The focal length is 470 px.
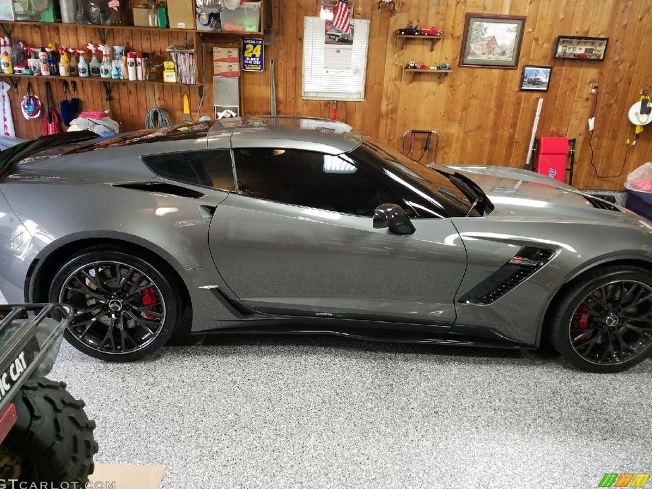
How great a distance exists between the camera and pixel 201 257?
2162mm

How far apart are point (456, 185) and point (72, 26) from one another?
4.40 metres

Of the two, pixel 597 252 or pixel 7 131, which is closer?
pixel 597 252

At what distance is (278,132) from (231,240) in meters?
0.61

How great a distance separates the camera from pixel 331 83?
5.16 metres

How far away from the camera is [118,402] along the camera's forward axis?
6.85 feet

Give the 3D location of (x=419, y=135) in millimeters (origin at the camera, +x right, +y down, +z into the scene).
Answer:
(1077, -1265, 5434)

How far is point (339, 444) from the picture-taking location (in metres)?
1.91

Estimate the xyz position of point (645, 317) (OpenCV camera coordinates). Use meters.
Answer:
(1.53, 0.35, 2.26)

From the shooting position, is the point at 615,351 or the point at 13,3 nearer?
the point at 615,351

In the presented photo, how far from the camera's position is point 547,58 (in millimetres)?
5195

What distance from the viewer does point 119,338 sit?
2.29 metres

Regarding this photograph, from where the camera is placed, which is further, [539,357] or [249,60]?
[249,60]

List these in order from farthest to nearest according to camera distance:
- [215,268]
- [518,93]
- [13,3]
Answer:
1. [518,93]
2. [13,3]
3. [215,268]

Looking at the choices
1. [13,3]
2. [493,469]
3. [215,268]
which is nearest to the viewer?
[493,469]

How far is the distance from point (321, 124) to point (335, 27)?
9.01 feet

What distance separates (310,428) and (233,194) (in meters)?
1.09

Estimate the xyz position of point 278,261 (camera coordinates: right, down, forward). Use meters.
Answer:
(-0.22, 0.08, 2.16)

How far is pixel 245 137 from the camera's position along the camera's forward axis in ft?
7.46

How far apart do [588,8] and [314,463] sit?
17.9 feet

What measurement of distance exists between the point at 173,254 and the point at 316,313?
28.7 inches

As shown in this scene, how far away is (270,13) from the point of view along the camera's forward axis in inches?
191

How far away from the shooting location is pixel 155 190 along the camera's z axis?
85.5 inches
